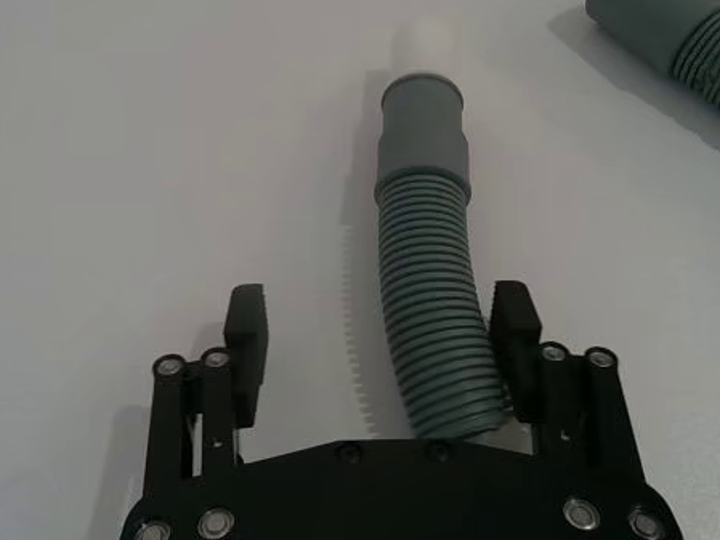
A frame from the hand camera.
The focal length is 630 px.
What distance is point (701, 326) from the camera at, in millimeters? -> 158
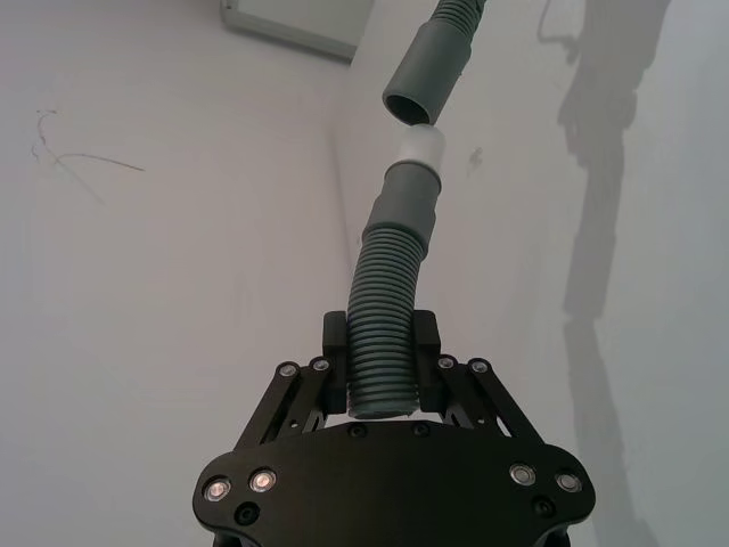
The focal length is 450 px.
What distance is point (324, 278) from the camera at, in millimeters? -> 654
